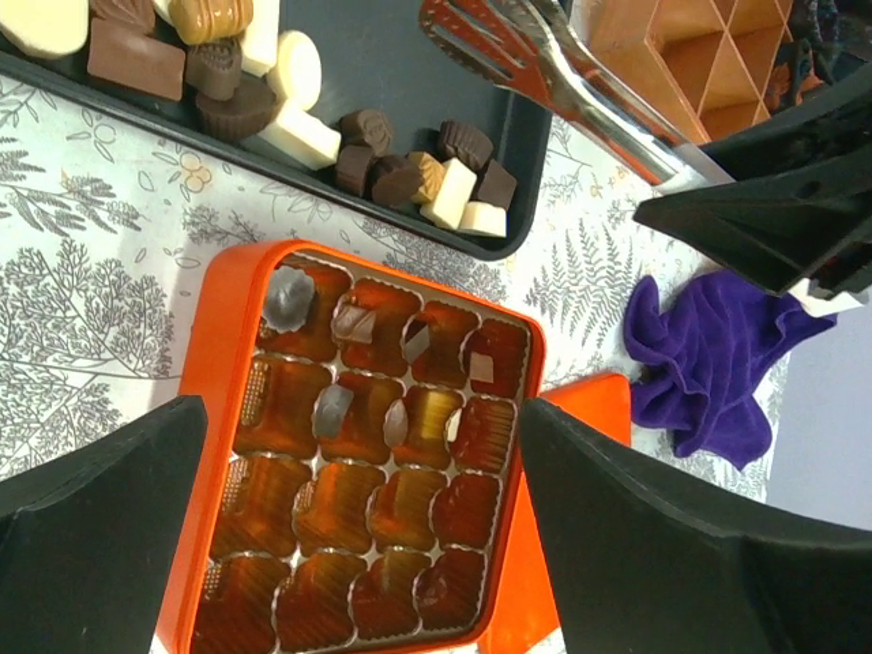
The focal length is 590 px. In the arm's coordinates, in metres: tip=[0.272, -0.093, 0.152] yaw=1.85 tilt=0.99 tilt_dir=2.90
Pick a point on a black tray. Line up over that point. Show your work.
Black tray: pixel (391, 55)
Spot straight below the gripper: (173, 358)
Gap right in the picture ≈ 0.121 m
Gap up in the picture ≈ 0.162 m
Picture right, in the arm's axes = (cos(yaw), sin(yaw)) = (cos(1.85), sin(1.85)) = (-0.276, 0.961)
Picture up, in the arm's axes = (-sin(yaw), cos(yaw)) = (-0.961, -0.276)
Move = gap right * picture right + gap up * picture up = 0.121 * (-0.276, 0.961) + 0.162 * (-0.961, -0.276) = (-0.189, 0.072) m
New position = tip + move = (0.272, -0.093) + (-0.189, 0.072) = (0.083, -0.021) m
Length of the move = sqrt((-0.189)^2 + 0.072^2) = 0.202 m
Lined up to begin with (within 0.02 m)? 0.202 >= 0.02, so no
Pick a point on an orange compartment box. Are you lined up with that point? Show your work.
Orange compartment box: pixel (285, 409)
Spot straight below the gripper: (173, 358)
Gap right in the picture ≈ 0.047 m
Gap up in the picture ≈ -0.026 m
Picture right, in the arm's axes = (cos(yaw), sin(yaw)) = (cos(1.85), sin(1.85)) = (-0.276, 0.961)
Picture up, in the arm's axes = (-sin(yaw), cos(yaw)) = (-0.961, -0.276)
Move = gap right * picture right + gap up * picture up = 0.047 * (-0.276, 0.961) + (-0.026) * (-0.961, -0.276) = (0.012, 0.052) m
New position = tip + move = (0.272, -0.093) + (0.012, 0.052) = (0.284, -0.041) m
Length of the move = sqrt(0.012^2 + 0.052^2) = 0.053 m
Lined up (within 0.02 m)? 0.053 >= 0.02, so no
